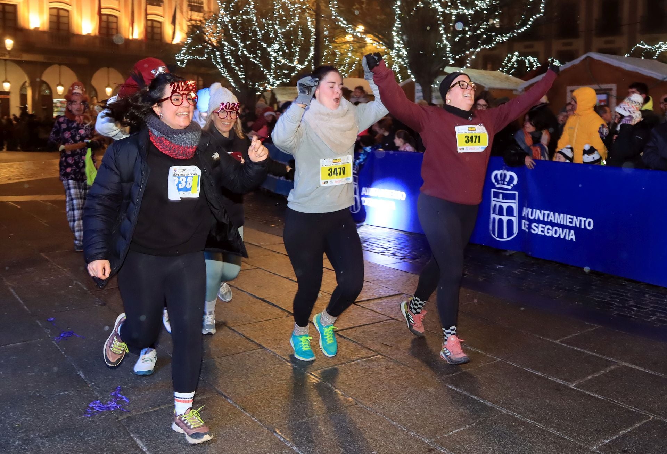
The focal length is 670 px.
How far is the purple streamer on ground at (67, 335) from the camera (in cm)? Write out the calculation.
Edges: (56, 341), (80, 335)
Physical size: about 19.5 cm
Size in the image = sqrt((80 - 56)^2 + (341 - 335)^2) = 25 px
Depth = focal length * physical size / size in the image = 670 * 19.5 / 25 = 522.6 cm
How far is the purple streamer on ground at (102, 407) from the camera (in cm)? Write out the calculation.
Edges: (87, 408), (129, 402)
Physical size: about 24.7 cm
Size in the image = sqrt((129 - 87)^2 + (408 - 402)^2) = 42 px
Depth = focal length * physical size / size in the image = 670 * 24.7 / 42 = 394.0 cm
